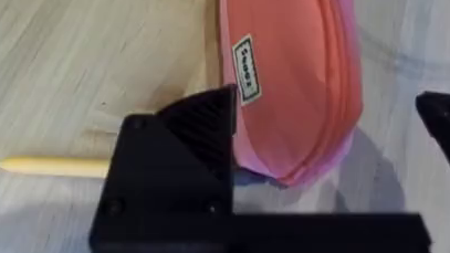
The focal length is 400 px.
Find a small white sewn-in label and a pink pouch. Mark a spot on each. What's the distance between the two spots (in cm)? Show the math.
Small white sewn-in label: pixel (247, 75), depth ≈ 23.1 cm
Pink pouch: pixel (289, 28), depth ≈ 20.5 cm
Offset in the image plane ≈ 3.2 cm
Depth offset = 23.1 - 20.5 = 2.6 cm
Total distance = sqrt(offset in the image plane^2 + depth offset^2) = sqrt(3.2^2 + 2.6^2) = 4.1 cm
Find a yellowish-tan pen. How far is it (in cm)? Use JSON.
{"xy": [28, 165], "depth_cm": 21.5}
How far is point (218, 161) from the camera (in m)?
0.13
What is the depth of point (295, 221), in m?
0.10
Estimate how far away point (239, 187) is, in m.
0.24
